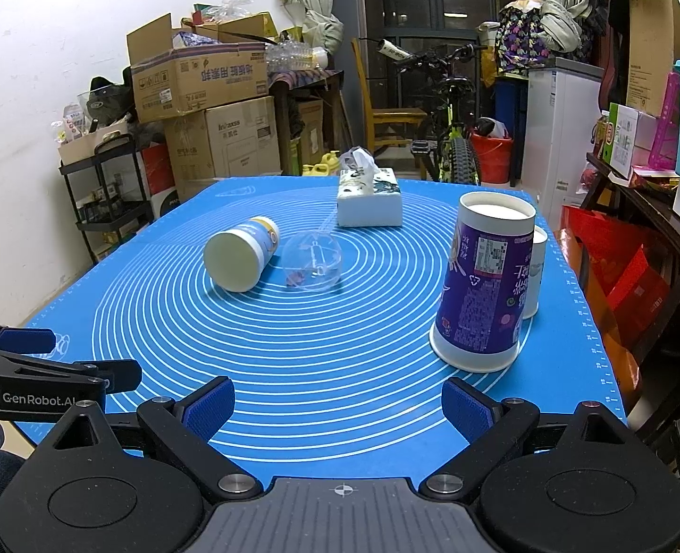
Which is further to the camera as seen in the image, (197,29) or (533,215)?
(197,29)

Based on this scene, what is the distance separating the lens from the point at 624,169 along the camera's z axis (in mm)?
728

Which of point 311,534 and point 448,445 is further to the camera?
point 448,445

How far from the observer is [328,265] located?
1.349 feet

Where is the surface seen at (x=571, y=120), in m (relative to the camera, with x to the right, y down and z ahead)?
(0.905, -0.635, 1.091)

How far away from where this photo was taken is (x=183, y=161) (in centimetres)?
114.3

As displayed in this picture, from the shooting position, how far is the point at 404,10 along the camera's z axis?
2.429 m

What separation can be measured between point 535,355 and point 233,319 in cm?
28.0

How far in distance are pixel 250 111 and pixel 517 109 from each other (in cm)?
153.1

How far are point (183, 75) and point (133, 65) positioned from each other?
254mm

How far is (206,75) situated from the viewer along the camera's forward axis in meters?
0.965

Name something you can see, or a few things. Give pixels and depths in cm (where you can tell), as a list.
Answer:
- bicycle (443, 123)
- pale yellow paper cup (240, 260): 35.5 cm
- smaller white cup (535, 275)
- tall purple paper cup (486, 289): 23.6 cm
- cluttered side table (650, 199)
- blue mat (321, 345): 29.8 cm

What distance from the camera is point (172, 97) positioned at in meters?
0.919

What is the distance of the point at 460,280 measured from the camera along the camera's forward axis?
0.246 m

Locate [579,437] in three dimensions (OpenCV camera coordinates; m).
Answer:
(0.058, 0.037, 0.065)

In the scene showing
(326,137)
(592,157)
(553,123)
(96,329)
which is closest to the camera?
(96,329)

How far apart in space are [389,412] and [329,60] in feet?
6.666

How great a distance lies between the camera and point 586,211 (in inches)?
38.30
